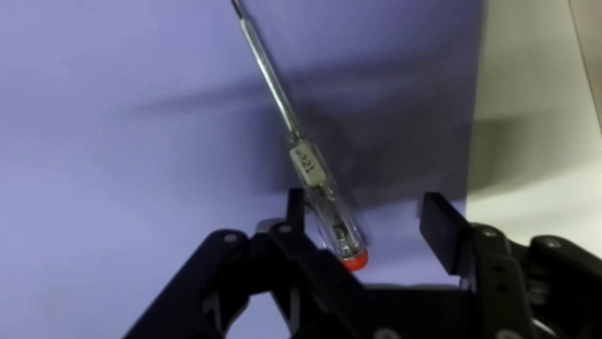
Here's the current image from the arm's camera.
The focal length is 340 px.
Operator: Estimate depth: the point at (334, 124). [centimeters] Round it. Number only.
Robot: 16
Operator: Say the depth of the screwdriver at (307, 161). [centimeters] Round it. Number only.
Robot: 16
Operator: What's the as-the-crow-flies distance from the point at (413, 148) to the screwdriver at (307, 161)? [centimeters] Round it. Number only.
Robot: 5
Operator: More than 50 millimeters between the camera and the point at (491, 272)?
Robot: Yep
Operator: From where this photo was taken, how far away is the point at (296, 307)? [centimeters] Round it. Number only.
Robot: 10
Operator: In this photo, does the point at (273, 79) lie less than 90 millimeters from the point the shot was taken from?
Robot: Nope
